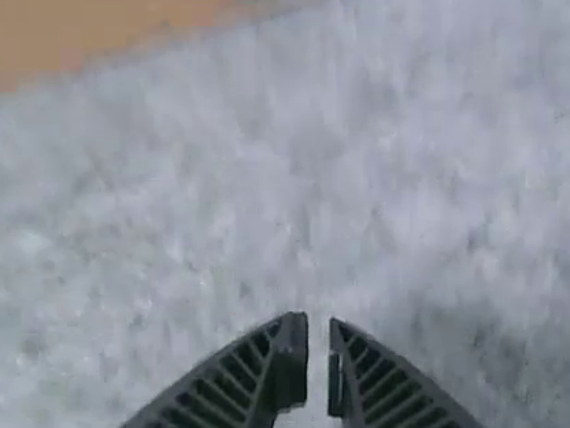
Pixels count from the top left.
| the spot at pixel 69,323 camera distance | 19.8 centimetres |
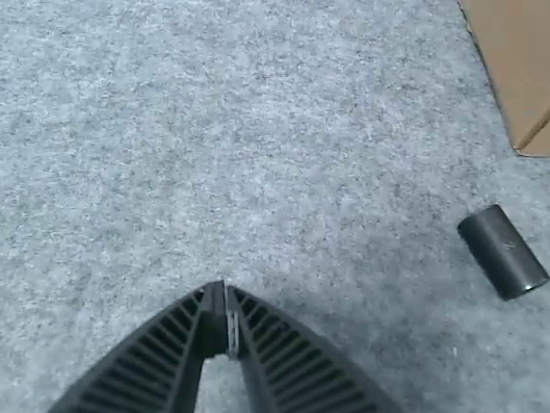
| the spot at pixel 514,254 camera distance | 17.8 centimetres |
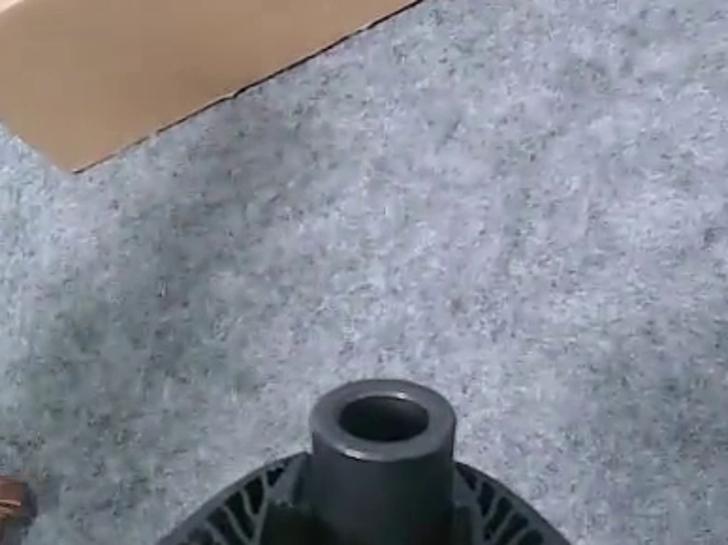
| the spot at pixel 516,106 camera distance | 26.2 centimetres |
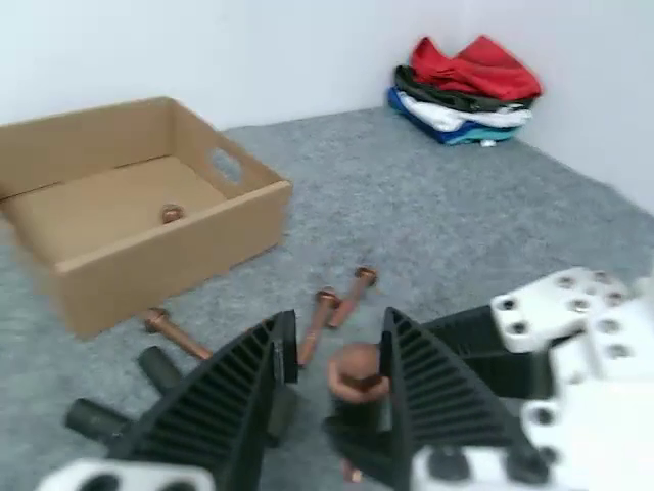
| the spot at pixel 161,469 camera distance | 7.3 centimetres |
